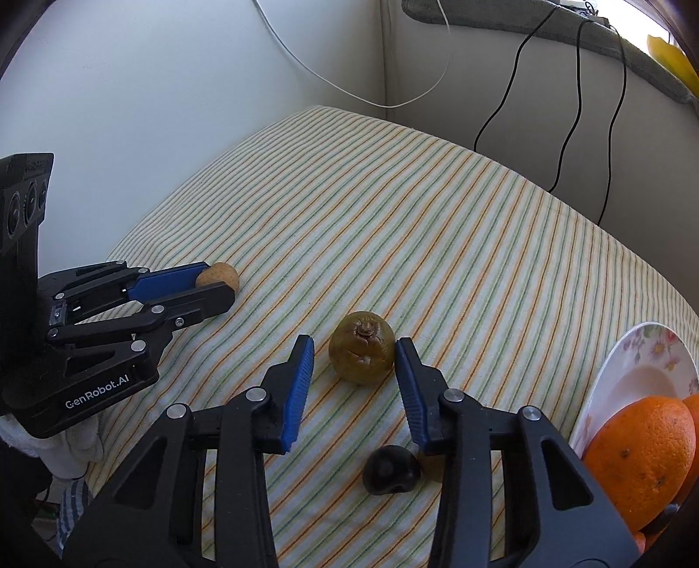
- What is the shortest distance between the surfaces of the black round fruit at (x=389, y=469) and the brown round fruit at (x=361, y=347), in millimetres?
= 30
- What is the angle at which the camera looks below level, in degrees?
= 59
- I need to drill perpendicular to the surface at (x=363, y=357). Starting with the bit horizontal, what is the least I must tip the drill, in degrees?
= 56
